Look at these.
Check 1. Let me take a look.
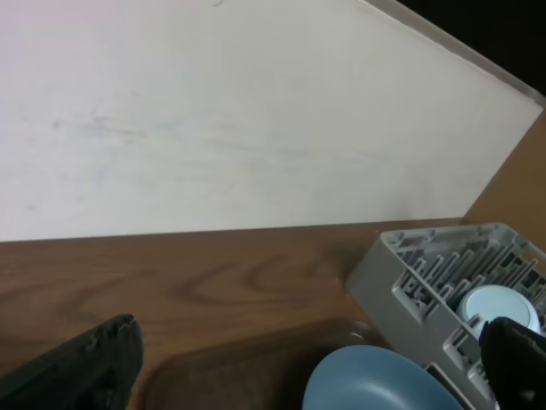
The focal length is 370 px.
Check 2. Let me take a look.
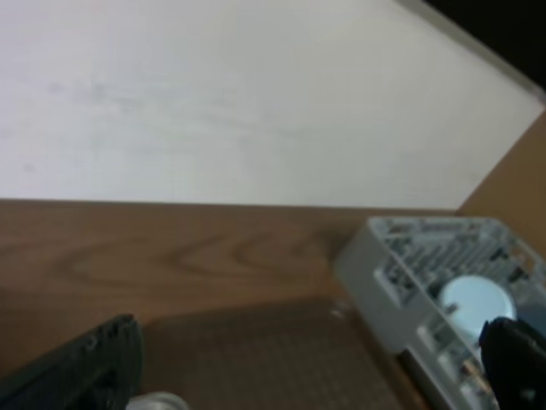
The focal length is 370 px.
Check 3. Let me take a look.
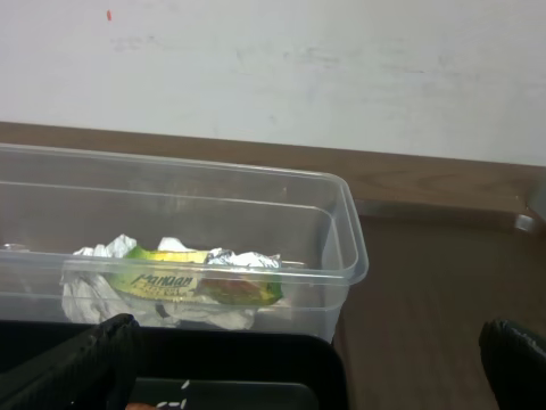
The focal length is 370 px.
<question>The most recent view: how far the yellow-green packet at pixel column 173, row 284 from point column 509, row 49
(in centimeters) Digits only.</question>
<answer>61.5</answer>
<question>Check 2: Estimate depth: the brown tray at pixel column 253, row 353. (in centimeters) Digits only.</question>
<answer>40.7</answer>
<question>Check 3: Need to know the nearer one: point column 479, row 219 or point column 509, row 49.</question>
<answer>point column 479, row 219</answer>
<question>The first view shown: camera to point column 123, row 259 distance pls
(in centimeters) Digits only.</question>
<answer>46.1</answer>
